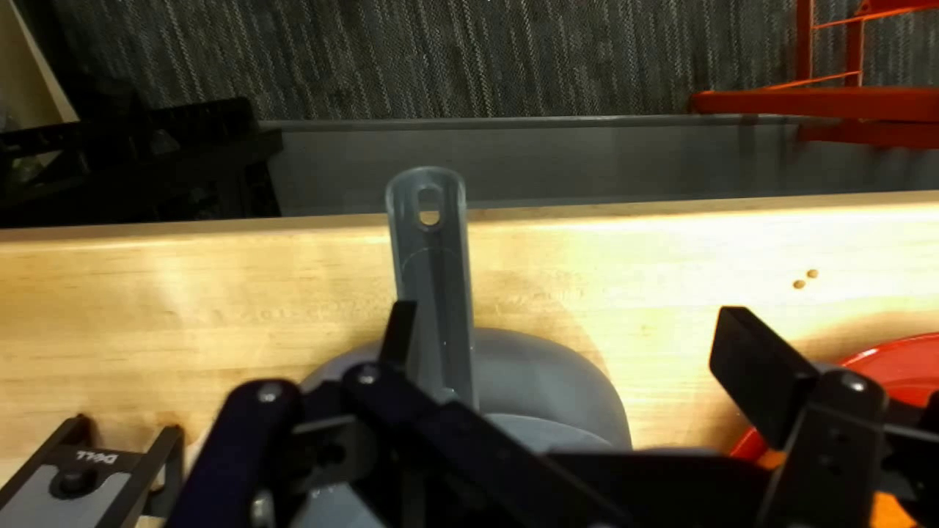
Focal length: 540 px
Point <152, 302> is 0 mm above the table.
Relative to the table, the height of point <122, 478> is 45 mm.
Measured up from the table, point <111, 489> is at 51 mm.
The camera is 283 mm above the table.
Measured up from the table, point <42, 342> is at 0 mm.
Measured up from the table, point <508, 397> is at 70 mm.
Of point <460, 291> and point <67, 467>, point <460, 291> is higher.
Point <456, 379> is 83 mm above the table.
